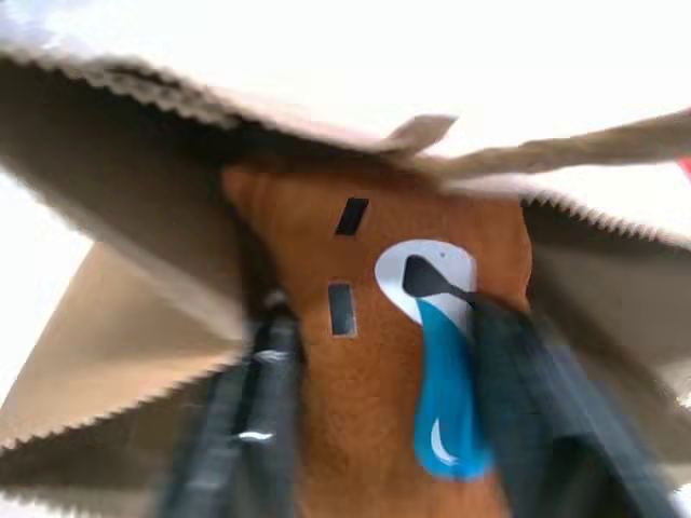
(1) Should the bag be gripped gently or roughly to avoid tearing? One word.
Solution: Gently
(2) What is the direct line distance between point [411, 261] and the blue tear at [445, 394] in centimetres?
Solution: 2.8
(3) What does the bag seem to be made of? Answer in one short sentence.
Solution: The bag seems to be made of brown paper.
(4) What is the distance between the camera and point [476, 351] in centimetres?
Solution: 8.8
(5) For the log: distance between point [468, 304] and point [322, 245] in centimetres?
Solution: 3.4
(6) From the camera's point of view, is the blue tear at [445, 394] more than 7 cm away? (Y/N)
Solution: Y
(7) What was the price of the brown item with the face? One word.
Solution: Unknown
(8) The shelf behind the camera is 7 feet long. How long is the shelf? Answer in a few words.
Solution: 7 feet long
